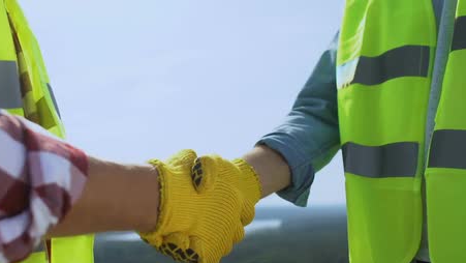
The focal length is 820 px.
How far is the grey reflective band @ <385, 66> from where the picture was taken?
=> 45.9 in
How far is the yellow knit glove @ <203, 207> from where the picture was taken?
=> 37.8 in
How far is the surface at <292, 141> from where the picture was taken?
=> 47.5 in
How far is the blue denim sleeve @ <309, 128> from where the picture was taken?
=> 48.6 in
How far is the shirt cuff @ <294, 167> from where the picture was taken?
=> 47.2 in
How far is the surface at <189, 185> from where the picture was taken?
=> 36.9 in
